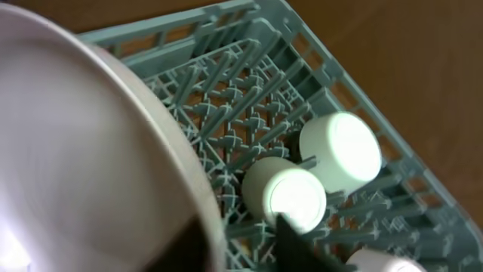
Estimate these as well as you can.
From the viewpoint of this photo, the rack seen at (249, 98) is 0.287 metres away.
The lateral offset of the rack seen at (249, 98) from the gripper fingertips is 0.010 metres to the right.
